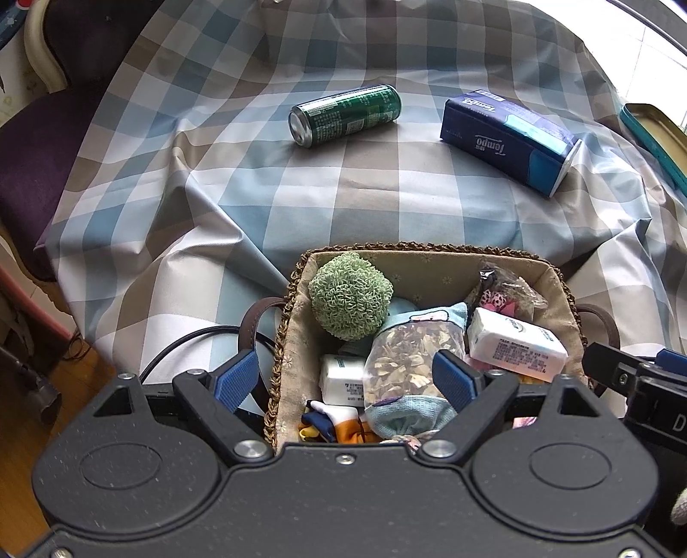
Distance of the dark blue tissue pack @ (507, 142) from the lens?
30.1 centimetres
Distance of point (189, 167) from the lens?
35.1 centimetres
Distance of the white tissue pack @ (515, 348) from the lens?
20.0 centimetres
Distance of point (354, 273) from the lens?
22.7 centimetres
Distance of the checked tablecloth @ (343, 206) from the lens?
30.5 centimetres
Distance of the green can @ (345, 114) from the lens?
34.4 centimetres
